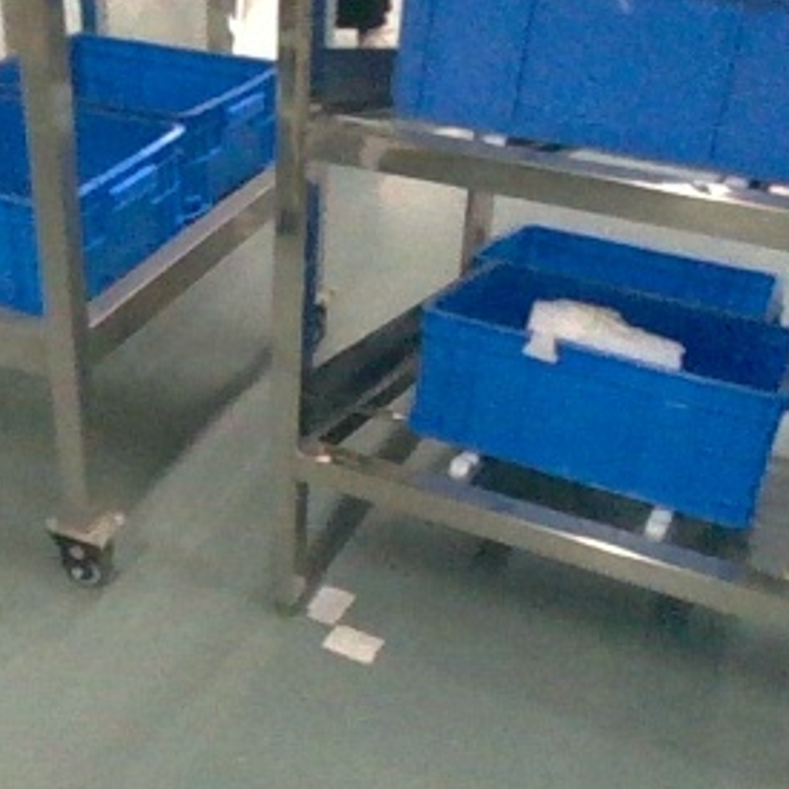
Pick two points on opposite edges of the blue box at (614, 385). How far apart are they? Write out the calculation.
Real size ≈ 40.6 cm
Edges: (422, 329), (775, 432)
Apparent size = √((775 − 422)² + (432 − 329)²) = 368 px
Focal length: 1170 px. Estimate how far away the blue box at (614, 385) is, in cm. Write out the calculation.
Depth = focal length × real size ÷ apparent size = 1170 × 40.6 ÷ 368 = 129.1 cm
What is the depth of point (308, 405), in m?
1.40
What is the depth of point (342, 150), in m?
1.19
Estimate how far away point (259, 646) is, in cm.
150.6
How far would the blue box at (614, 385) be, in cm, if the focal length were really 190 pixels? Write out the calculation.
Depth = focal length × real size ÷ apparent size = 190 × 40.6 ÷ 368 = 21.0 cm
